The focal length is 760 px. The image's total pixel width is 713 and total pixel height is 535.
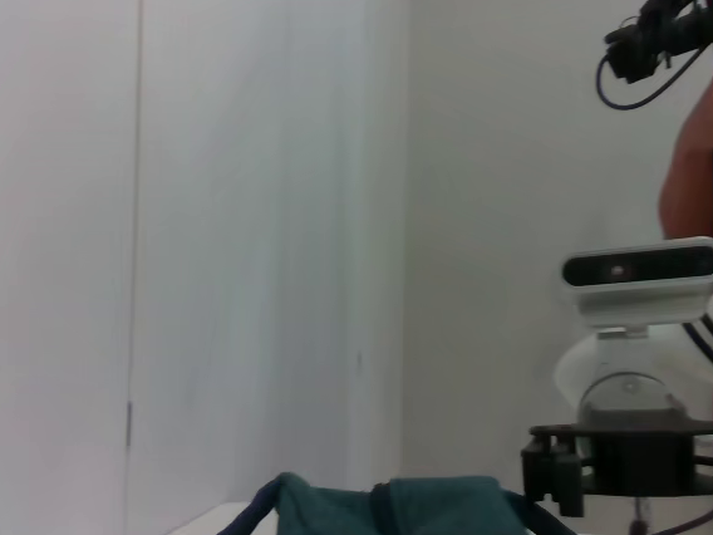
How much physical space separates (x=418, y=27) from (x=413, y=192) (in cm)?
39.9

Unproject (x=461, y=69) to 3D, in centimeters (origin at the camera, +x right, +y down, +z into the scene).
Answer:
(24.5, -46.5, 180.6)

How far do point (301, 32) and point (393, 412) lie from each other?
892mm

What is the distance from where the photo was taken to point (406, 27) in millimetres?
1813

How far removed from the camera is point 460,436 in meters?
1.75

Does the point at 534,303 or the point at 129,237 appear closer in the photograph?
the point at 129,237

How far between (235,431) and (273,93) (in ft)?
1.48

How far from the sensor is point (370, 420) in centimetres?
153.1

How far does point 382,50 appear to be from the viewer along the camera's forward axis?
1596mm

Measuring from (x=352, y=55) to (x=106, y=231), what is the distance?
83.0 cm

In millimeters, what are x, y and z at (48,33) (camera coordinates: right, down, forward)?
(-245, -186, 610)

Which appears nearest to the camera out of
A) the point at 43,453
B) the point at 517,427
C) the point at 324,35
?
the point at 43,453

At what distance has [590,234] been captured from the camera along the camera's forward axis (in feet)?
5.62

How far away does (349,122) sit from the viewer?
4.536 feet

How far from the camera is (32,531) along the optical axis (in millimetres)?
592

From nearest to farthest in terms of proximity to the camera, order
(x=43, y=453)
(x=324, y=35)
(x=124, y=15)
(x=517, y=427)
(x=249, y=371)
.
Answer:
(x=43, y=453)
(x=124, y=15)
(x=249, y=371)
(x=324, y=35)
(x=517, y=427)

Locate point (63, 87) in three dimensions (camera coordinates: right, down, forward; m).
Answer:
(-0.240, -0.148, 0.627)

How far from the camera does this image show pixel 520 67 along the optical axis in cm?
177.5

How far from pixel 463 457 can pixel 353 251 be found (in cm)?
62.7

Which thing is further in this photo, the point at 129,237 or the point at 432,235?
the point at 432,235

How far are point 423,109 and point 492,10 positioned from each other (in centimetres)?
27.5

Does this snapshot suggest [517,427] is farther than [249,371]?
Yes

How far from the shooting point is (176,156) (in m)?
0.80
